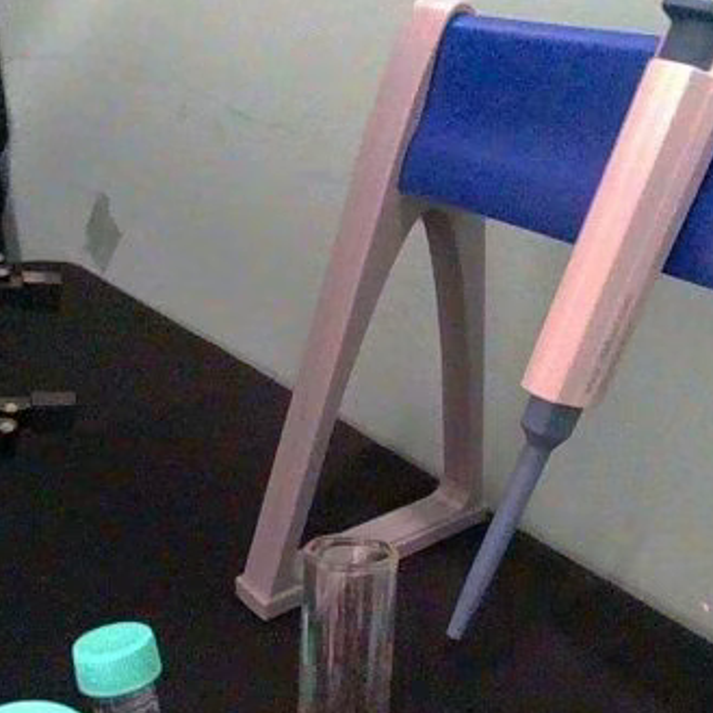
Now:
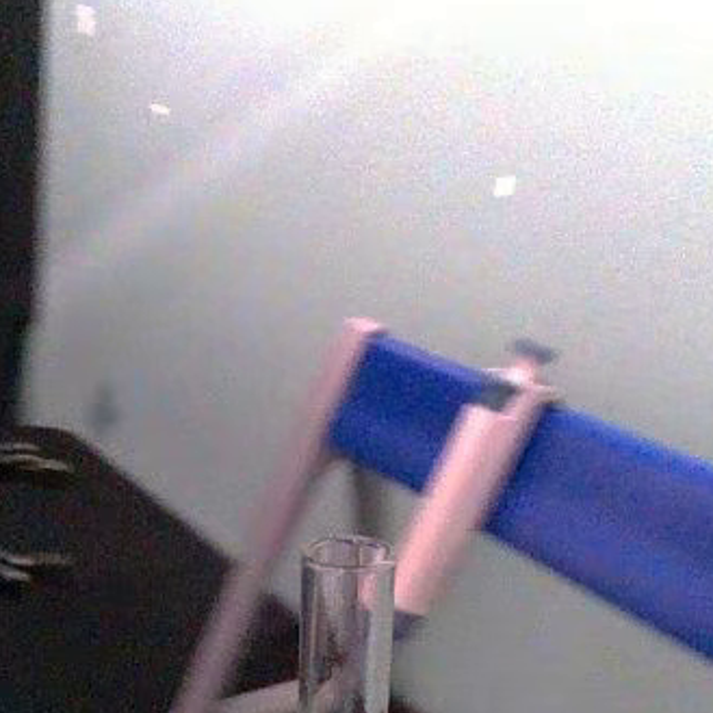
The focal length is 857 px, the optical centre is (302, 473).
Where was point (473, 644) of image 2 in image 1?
[600, 447]
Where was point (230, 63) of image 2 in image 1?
out of view
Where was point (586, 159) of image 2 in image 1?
out of view
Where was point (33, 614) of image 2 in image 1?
[47, 473]
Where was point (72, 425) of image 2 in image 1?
[68, 255]
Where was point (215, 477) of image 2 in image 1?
[242, 287]
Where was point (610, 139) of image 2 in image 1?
out of view
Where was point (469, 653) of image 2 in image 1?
[595, 458]
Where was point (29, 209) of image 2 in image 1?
out of view
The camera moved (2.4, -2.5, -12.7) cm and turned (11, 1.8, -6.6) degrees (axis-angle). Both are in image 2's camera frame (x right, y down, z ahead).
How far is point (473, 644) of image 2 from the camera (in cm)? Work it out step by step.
In image 1: (600, 447)
Lens distortion: small
With the camera's turn undone = (600, 447) rotated by (-11, -1.8, 6.6) degrees = (566, 645)
Disparity in x = 566 - 473 = 93 px
Pixels from centre = 566 - 302 = 264 px
Depth = (focal length × move right - pixels from centre × move ahead) / disparity = (857 × 2.4 - 264 × (-12.7)) / 93 = (2056.8 - (-3352.8)) / 93 = 5409.6 / 93 = 58.2 cm
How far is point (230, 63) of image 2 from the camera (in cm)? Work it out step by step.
In image 1: out of view, so can't triangulate
Depth ≈ 73.3 cm
